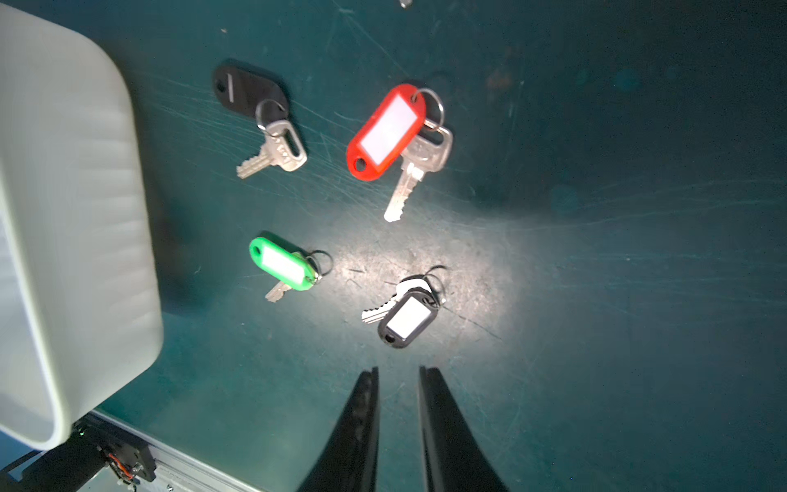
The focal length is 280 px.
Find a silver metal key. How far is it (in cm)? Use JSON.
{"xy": [373, 315], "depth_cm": 17.6}
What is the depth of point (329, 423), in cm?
22.8
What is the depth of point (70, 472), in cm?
36.0
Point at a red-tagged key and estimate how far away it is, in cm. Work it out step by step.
Pixel: (394, 124)
Endpoints: (354, 175), (416, 96)
Size in the image = √((416 − 354)² + (175 − 96)²) = 100 px
Physical size ≈ 4.6 cm
Distance from the camera = focal length × physical size ÷ size in the image = 280 × 4.6 ÷ 100 = 12.9 cm
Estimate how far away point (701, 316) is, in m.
0.120
